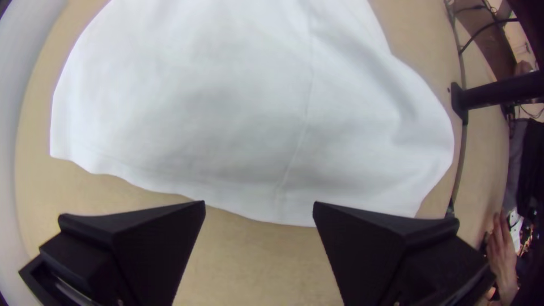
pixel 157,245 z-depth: 61 mm
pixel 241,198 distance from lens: 155 mm
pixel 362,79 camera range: 153 mm
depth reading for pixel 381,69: 153 mm
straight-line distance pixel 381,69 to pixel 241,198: 182 mm
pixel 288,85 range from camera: 153 mm
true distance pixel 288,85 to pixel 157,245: 145 mm
